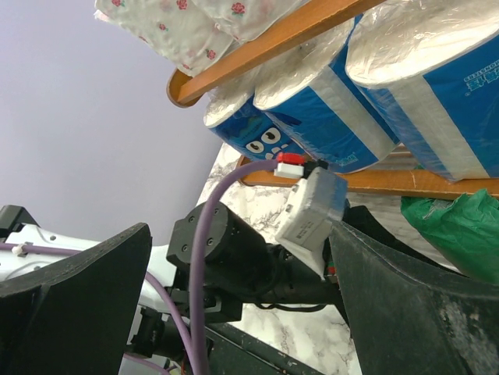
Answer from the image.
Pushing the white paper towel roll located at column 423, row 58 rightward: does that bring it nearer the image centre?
no
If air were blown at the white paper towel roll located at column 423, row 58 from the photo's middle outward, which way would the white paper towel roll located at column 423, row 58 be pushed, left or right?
right
